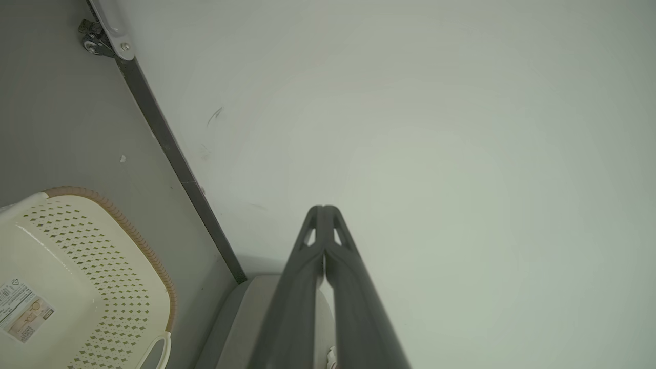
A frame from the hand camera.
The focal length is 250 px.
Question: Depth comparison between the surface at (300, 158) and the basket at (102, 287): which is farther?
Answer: It would be the surface at (300, 158).

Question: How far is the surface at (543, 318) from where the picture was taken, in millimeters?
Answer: It's roughly 814mm from the lens.

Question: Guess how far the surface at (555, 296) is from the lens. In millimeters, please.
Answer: I'd estimate 768mm.

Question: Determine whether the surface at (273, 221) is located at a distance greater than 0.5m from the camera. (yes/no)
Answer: Yes

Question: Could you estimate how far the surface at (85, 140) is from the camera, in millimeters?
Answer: Approximately 440mm.

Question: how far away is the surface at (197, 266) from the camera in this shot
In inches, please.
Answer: The depth is 27.5in.

